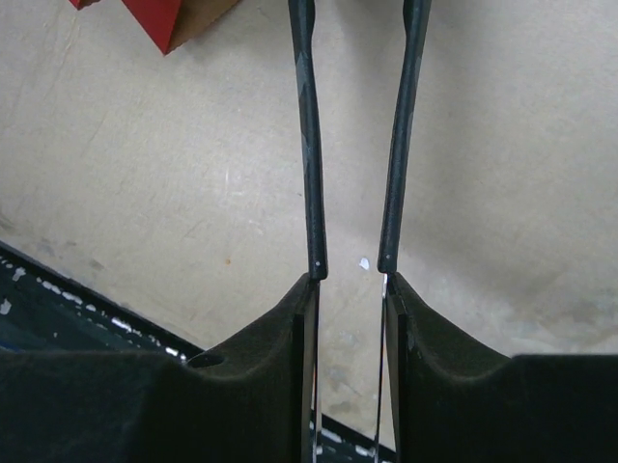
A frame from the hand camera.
How far back from the lens is the surface at <2, 81> in millimeters? Roughly is fine. Don't use digits. -> Two hundred forty-five millimetres.
Which is more close to camera, the surface at <515, 43> or the surface at <378, 384>? -> The surface at <515, 43>.
Which is closer to the camera if you compare the surface at <24, 304> and the surface at <228, 236>? -> The surface at <228, 236>.
